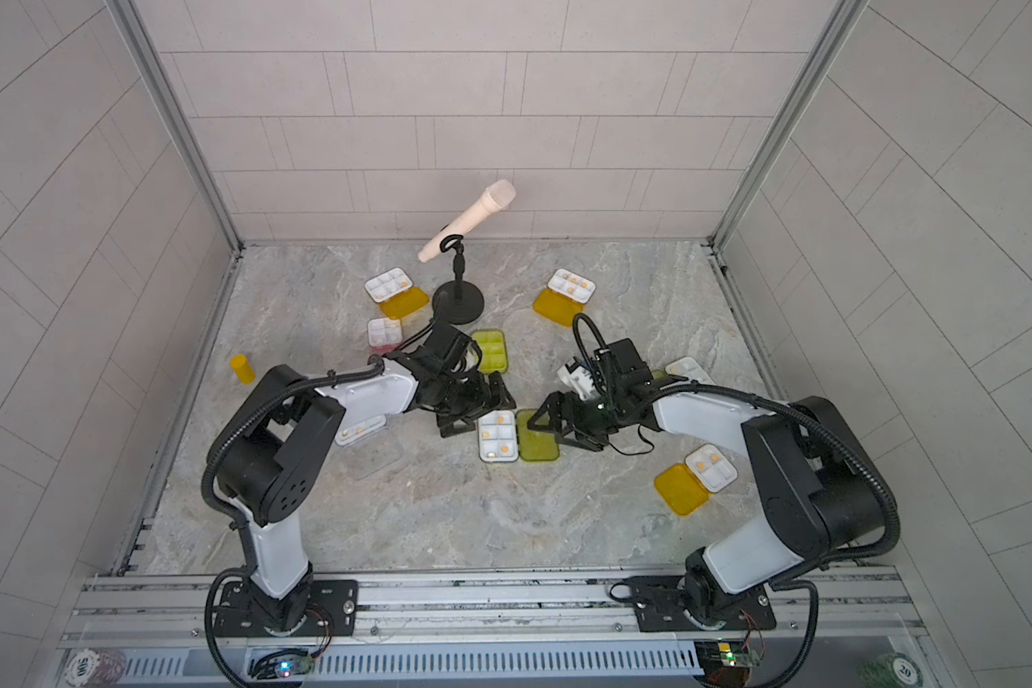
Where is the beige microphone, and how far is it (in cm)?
(502, 194), 87.3 cm
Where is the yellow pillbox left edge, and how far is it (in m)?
(247, 368), 0.987 m
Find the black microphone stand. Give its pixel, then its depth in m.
(459, 301), 1.099 m
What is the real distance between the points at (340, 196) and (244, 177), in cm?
21.0
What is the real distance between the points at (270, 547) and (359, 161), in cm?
77.4
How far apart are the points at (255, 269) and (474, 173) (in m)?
0.540
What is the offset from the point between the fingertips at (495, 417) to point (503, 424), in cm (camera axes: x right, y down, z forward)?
1.7, 2.1, 2.9
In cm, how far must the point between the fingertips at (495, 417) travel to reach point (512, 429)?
4.5
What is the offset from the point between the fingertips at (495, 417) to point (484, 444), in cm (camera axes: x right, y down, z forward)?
-1.8, 4.8, 0.2
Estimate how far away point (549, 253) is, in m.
1.216
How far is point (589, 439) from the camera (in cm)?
82.1
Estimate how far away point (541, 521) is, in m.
0.825
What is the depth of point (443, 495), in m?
0.849
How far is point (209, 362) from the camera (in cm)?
101.2
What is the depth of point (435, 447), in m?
0.899
